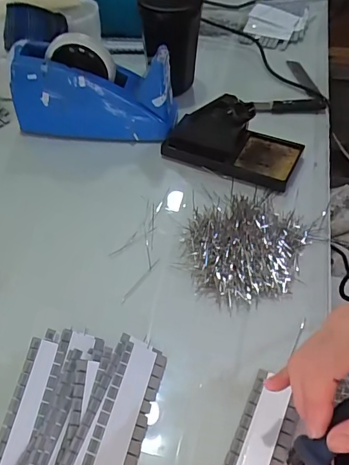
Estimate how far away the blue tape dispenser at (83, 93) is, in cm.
55.7
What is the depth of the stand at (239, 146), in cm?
51.7
